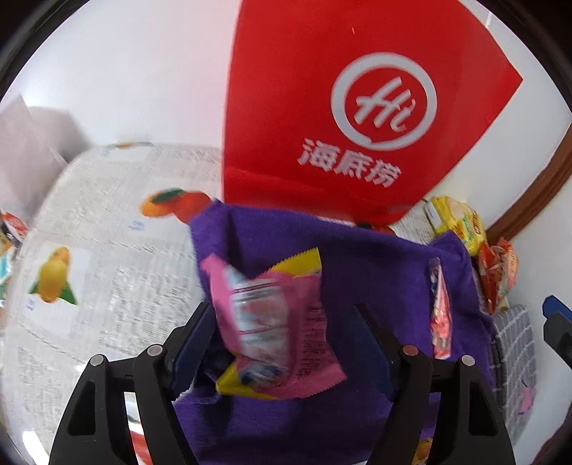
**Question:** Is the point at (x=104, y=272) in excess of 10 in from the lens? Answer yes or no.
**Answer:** no

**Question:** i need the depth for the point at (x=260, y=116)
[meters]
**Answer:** 0.141 m

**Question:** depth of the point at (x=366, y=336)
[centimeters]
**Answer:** 8.7 cm

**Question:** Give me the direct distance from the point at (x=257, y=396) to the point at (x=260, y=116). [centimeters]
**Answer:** 19.4 cm

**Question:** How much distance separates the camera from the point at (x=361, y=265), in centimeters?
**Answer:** 22.0 cm

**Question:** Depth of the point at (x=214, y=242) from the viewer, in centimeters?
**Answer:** 16.3 cm

